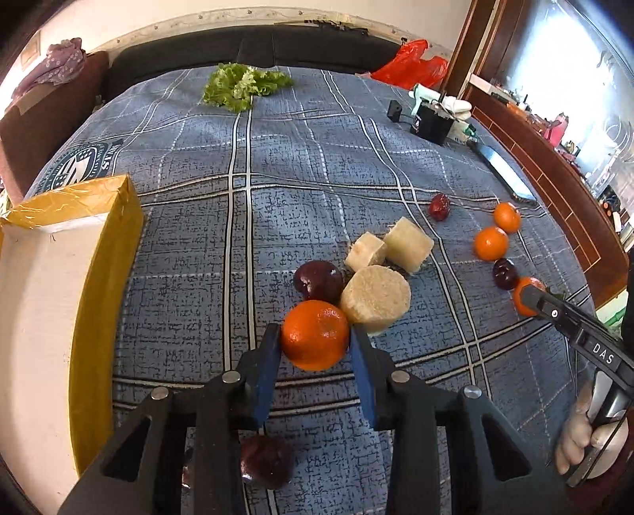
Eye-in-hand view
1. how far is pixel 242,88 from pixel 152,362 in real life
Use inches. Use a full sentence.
The actual distance between pixel 152,362 and pixel 242,88 is close to 15.2 inches.
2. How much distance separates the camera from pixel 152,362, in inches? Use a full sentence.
Pixel 152,362 appears at a camera distance of 4.3 inches.
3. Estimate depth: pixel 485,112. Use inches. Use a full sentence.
The depth at pixel 485,112 is 32.2 inches.
